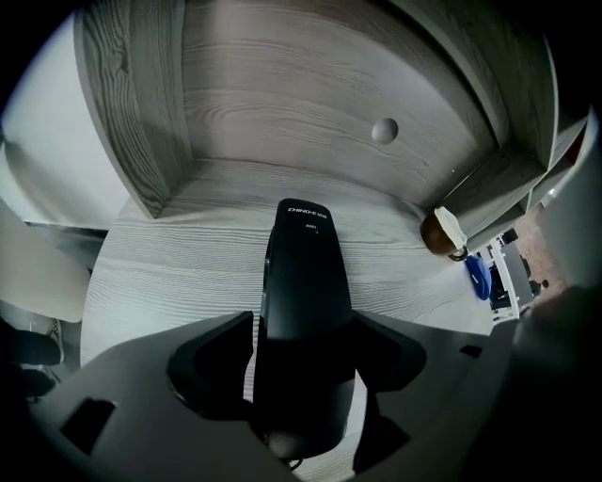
Now determine: the spot at pixel (x=334, y=169) or the telephone near (x=305, y=281), which is farther from the camera?
Answer:
The spot at pixel (x=334, y=169) is further.
What's the z-distance of the spot at pixel (x=374, y=316) from the camera, in millimeters?
Answer:
The depth is 94 millimeters.
If I'm looking through this camera, how far away is the spot at pixel (x=402, y=129), in millimeters?
Answer:
Its depth is about 173 millimeters.
